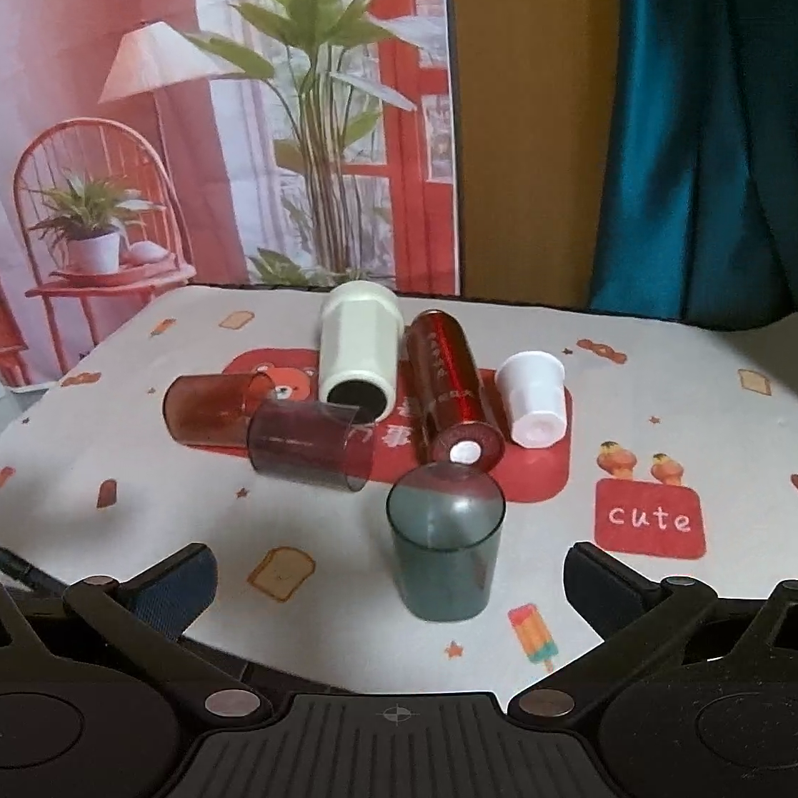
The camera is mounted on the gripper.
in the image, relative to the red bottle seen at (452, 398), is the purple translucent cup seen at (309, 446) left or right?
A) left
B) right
A) left
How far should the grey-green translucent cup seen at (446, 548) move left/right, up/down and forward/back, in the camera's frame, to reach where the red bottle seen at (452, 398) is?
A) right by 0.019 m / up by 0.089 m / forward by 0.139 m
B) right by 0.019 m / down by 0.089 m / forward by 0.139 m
A) right by 0.019 m / up by 0.089 m / forward by 0.139 m
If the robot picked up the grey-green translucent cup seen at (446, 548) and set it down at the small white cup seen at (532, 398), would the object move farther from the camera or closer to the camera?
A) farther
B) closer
A) farther
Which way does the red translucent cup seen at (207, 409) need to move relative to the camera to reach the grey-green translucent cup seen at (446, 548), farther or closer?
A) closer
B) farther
A) closer
